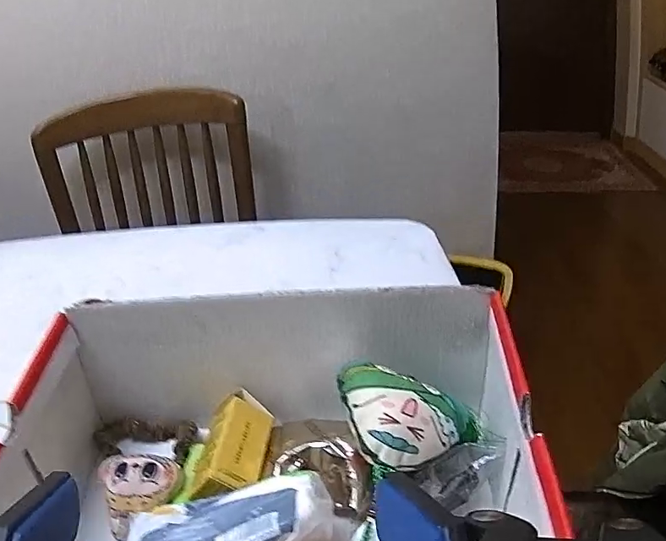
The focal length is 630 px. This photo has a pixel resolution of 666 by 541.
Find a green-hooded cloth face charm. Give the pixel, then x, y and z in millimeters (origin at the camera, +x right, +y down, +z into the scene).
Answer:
(395, 420), at (35, 79, 331)

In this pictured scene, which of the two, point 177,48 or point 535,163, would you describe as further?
point 535,163

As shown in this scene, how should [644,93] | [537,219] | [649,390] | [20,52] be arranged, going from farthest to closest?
[644,93]
[537,219]
[20,52]
[649,390]

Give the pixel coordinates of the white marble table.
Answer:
(66,293)

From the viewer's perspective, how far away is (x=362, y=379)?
351 millimetres

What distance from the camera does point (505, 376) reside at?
33.4 centimetres

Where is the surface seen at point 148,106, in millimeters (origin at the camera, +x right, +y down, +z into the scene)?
(-357, -334, 1197)

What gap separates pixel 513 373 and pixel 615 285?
70.89 inches

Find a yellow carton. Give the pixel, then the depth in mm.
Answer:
[239, 445], 373 mm

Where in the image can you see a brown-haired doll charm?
[142, 479]

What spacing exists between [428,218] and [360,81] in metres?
0.36

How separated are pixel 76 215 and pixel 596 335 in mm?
1414

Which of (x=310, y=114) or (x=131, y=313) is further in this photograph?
(x=310, y=114)

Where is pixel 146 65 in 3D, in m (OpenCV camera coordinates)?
(-0.382, -0.445, 1.264)

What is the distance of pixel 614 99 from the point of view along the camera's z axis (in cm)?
290.5

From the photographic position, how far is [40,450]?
0.33m

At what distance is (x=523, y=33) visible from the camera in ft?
8.95

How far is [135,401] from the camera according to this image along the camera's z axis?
42.2 centimetres

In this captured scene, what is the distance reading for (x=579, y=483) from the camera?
1.27 metres

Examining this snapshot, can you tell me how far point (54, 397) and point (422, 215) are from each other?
3.953 ft

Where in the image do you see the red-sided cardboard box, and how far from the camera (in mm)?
(488, 310), 382 mm

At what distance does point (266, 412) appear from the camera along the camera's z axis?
1.343ft
